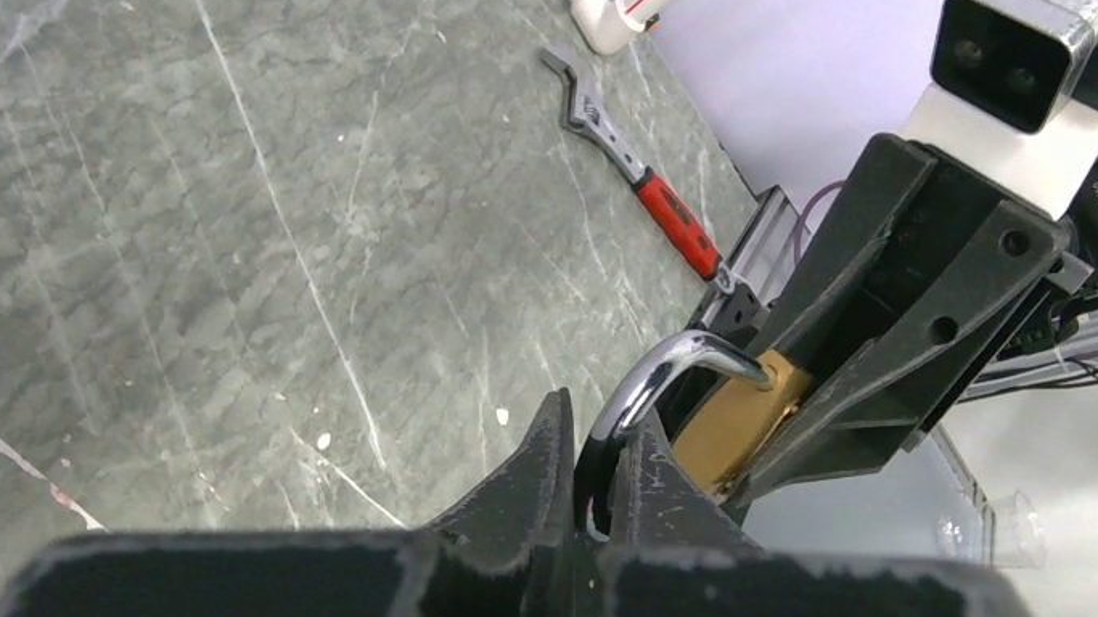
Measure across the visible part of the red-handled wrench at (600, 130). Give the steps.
True size ≈ 23.1 cm
Edge pixels: (543, 49), (706, 280)
Apparent size = √((706 − 543)² + (280 − 49)²) = 283 px
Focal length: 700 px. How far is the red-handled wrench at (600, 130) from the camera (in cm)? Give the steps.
Distance from the camera = focal length × true size ÷ apparent size = 700 × 23.1 ÷ 283 = 57.1 cm
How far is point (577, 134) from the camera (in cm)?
54.7
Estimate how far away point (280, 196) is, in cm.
35.1
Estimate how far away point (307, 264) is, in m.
0.350
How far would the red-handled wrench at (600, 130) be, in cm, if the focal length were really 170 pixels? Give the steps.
Distance from the camera = focal length × true size ÷ apparent size = 170 × 23.1 ÷ 283 = 13.9 cm
